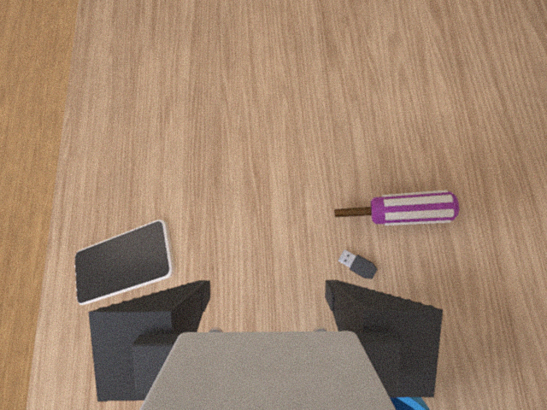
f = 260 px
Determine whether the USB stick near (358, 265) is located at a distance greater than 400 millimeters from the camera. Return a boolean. false
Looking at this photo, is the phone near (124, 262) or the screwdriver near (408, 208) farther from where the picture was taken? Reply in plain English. That's the phone.
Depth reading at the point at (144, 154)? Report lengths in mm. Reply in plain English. The camera is 347 millimeters from the point at (144, 154).
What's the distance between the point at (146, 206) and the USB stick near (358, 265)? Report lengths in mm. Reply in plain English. Around 260 millimeters.
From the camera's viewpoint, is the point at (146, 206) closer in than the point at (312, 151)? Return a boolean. false
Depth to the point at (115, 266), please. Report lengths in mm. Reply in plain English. 315 millimeters or so.
